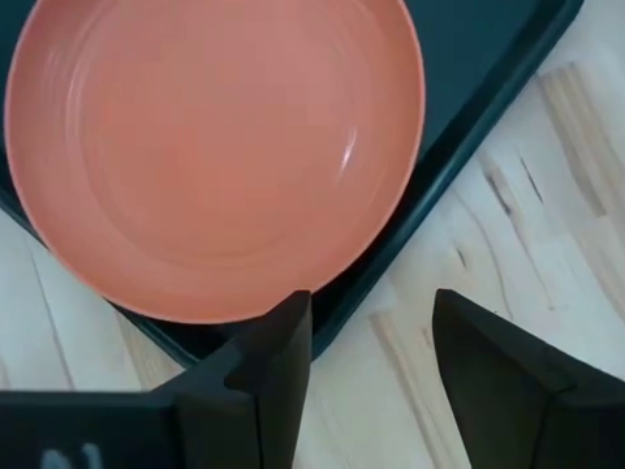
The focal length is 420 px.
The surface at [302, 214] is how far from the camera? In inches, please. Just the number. 10.3
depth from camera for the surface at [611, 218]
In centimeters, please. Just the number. 24.5
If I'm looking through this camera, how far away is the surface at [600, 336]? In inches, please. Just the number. 9.5
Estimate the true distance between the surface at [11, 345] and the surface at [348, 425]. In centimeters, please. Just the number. 24.0
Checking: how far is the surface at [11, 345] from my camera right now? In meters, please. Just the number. 0.299
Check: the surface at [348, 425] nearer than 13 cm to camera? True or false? false
